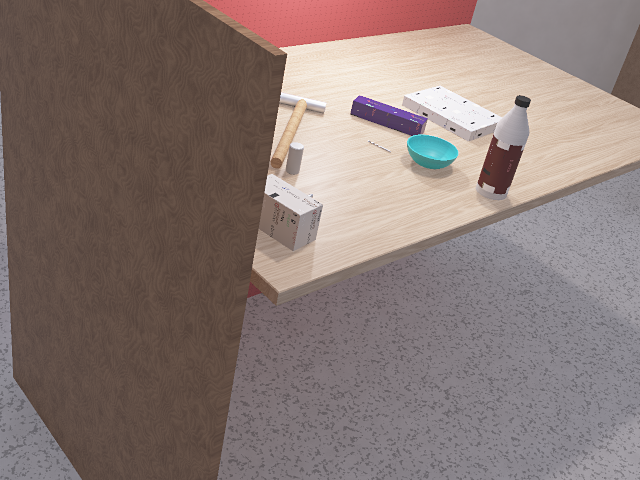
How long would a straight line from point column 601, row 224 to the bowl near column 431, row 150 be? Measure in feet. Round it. 7 feet
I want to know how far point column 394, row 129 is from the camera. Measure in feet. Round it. 6 feet
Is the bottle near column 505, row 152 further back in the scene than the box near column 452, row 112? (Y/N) N
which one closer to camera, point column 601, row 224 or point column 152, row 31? Point column 152, row 31
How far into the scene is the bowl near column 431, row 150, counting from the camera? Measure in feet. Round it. 6 feet
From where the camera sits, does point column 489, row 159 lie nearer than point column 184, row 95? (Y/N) N
